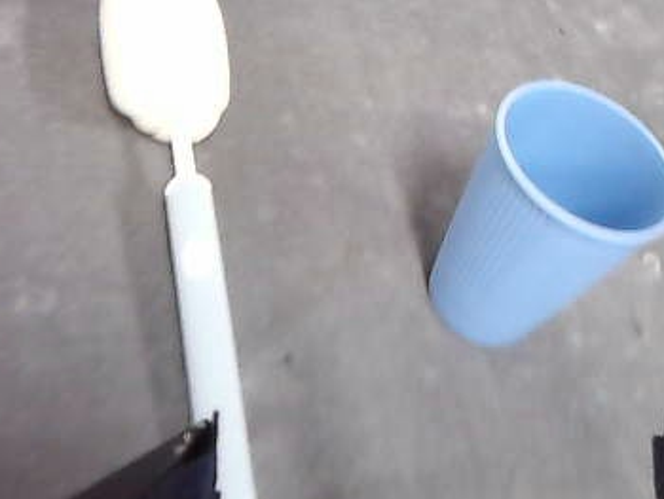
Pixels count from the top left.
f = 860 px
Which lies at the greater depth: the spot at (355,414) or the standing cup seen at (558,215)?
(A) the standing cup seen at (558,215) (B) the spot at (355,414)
B

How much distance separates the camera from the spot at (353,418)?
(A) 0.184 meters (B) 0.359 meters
B

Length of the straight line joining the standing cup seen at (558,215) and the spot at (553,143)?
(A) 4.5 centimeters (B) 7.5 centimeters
B

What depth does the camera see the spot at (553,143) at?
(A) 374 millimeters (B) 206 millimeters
A

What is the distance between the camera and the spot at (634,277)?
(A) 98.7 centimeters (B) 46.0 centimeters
B

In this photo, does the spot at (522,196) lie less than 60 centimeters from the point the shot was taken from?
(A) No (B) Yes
B

